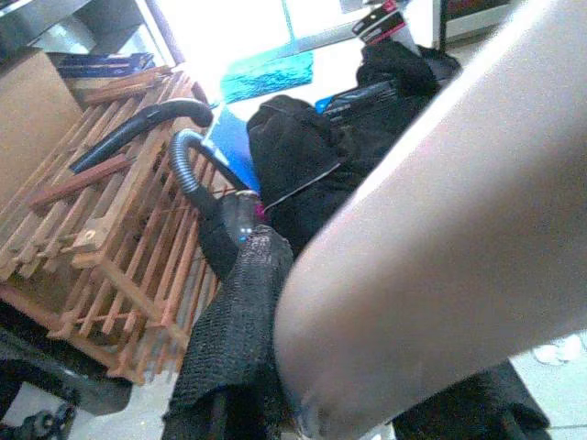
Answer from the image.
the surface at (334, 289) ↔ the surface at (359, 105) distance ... 90 centimetres.
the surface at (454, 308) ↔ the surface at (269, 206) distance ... 63 centimetres.
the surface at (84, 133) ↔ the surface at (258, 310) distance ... 88 centimetres.
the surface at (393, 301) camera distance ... 6 centimetres.
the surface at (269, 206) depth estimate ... 68 centimetres.
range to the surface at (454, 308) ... 6 centimetres.
